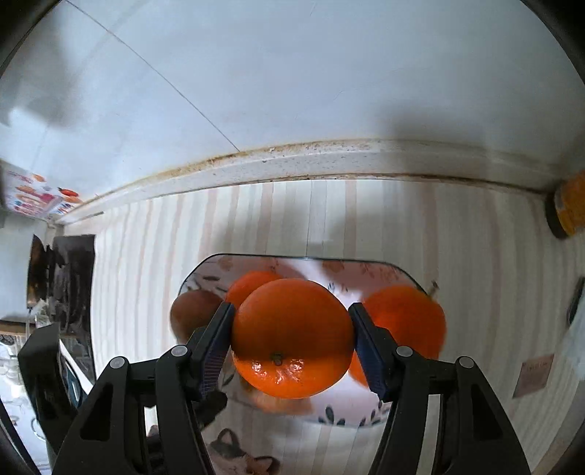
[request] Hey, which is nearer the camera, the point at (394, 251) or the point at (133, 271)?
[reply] the point at (394, 251)
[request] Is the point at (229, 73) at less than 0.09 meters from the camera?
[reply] no
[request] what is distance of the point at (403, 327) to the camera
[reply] 0.12 meters
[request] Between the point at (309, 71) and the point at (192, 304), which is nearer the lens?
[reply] the point at (309, 71)
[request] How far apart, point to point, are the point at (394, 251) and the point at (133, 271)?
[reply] 0.38 meters
